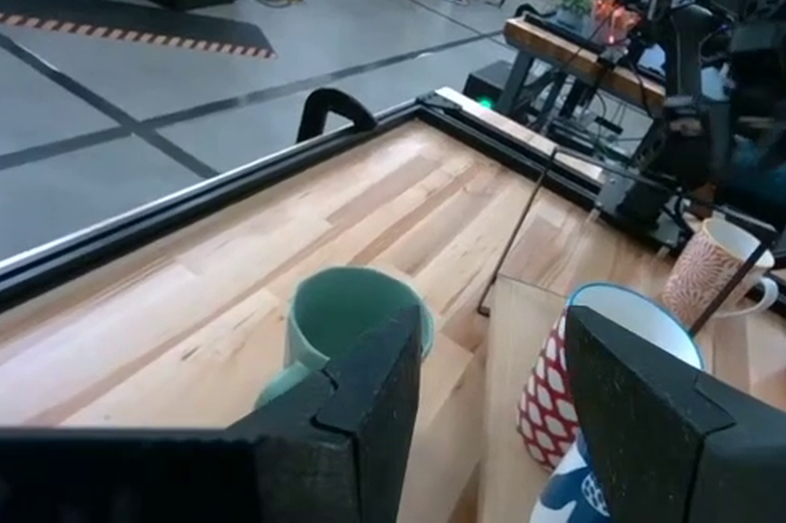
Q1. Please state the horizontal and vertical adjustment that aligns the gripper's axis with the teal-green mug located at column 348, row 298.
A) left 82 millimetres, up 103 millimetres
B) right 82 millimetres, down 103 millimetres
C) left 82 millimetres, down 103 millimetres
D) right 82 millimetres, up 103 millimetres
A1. C

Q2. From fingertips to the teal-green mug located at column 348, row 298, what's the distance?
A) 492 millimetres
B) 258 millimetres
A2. B

